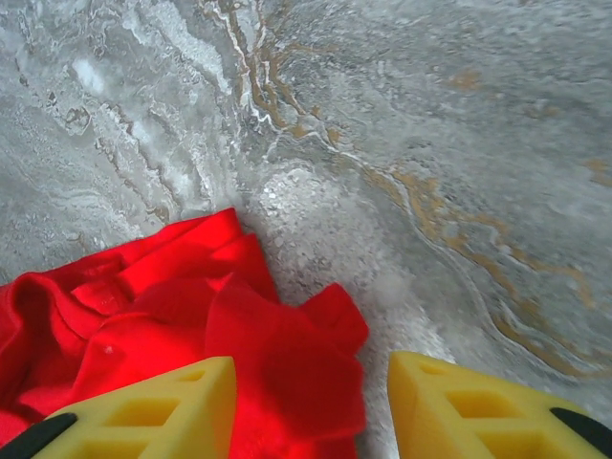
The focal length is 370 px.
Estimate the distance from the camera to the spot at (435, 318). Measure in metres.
0.124 meters
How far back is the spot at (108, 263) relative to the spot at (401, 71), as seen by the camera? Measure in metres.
0.051 meters
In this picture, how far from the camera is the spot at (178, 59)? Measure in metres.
0.178 meters
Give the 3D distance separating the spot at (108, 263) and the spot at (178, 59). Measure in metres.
0.105 meters
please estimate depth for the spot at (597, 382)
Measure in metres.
0.104 meters
